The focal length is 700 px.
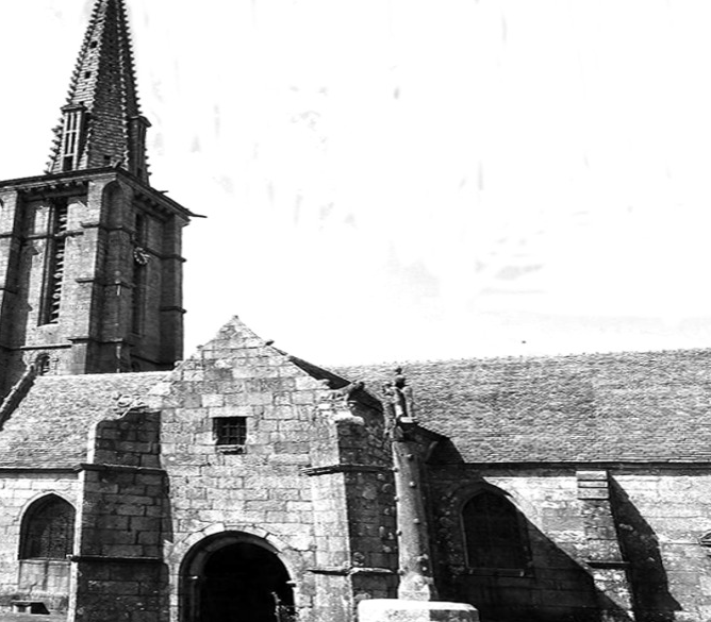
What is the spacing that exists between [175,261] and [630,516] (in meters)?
29.3

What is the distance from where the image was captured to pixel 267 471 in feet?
50.9

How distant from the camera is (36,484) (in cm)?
1959

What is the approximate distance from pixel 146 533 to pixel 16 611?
6.12m

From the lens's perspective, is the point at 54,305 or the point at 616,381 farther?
the point at 54,305

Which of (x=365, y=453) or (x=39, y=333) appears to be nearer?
(x=365, y=453)

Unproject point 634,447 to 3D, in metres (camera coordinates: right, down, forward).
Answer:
(7.25, 3.54, 17.97)

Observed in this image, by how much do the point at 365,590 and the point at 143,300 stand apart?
26.8 metres

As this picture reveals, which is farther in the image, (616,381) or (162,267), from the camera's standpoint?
(162,267)

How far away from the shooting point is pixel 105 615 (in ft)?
48.1

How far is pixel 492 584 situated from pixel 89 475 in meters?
10.1

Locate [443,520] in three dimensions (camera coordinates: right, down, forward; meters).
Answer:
(2.30, 5.49, 18.12)

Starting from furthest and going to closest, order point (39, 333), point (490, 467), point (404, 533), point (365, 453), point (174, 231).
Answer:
point (174, 231) → point (39, 333) → point (490, 467) → point (365, 453) → point (404, 533)

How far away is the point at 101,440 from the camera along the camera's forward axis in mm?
15722

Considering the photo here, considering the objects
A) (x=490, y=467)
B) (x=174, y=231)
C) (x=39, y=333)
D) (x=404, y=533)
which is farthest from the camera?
(x=174, y=231)

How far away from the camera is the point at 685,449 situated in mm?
17567

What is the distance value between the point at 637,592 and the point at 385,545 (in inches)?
270

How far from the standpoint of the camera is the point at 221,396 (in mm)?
16346

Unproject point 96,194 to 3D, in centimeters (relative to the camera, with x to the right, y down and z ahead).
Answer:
(-1331, -600, 3596)

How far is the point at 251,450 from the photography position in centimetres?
1579

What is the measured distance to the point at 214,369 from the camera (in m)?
16.7

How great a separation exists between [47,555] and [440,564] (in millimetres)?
10832

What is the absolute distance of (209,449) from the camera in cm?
1602
